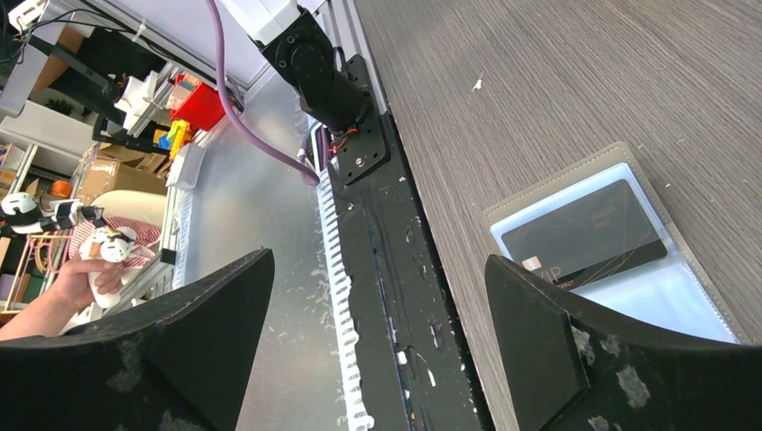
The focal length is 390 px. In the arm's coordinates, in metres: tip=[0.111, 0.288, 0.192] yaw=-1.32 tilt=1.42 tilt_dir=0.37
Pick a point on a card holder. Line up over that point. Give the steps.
Card holder: pixel (662, 292)
Spot straight below the gripper: (536, 335)
Gap right in the image ~ 0.081 m
Gap up in the image ~ 0.013 m
Image right, in the arm's axes = (cos(yaw), sin(yaw)) = (cos(-1.32), sin(-1.32)) = (0.248, -0.969)
Image up, in the arm's axes = (-sin(yaw), cos(yaw)) = (0.969, 0.248)
Move = gap right * image right + gap up * image up = 0.081 * (0.248, -0.969) + 0.013 * (0.969, 0.248) = (0.033, -0.075) m
Target = tip + move = (0.111, 0.288) + (0.033, -0.075) = (0.144, 0.213) m
Distance to move = sqrt(0.033**2 + (-0.075)**2) = 0.082 m
Lined up to begin with (within 0.02 m)? 0.082 >= 0.02, so no
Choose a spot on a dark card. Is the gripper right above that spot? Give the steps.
Dark card: pixel (591, 240)
Spot straight below the gripper: (536, 335)
Gap right in the image ~ 0.053 m
Gap up in the image ~ 0.050 m
Image right, in the arm's axes = (cos(yaw), sin(yaw)) = (cos(-1.32), sin(-1.32)) = (0.248, -0.969)
Image up, in the arm's axes = (-sin(yaw), cos(yaw)) = (0.969, 0.248)
Move = gap right * image right + gap up * image up = 0.053 * (0.248, -0.969) + 0.050 * (0.969, 0.248) = (0.062, -0.039) m
Target = tip + move = (0.111, 0.288) + (0.062, -0.039) = (0.173, 0.249) m
Distance to move = sqrt(0.062**2 + (-0.039)**2) = 0.073 m
Lined up (within 0.02 m)? 0.073 >= 0.02, so no
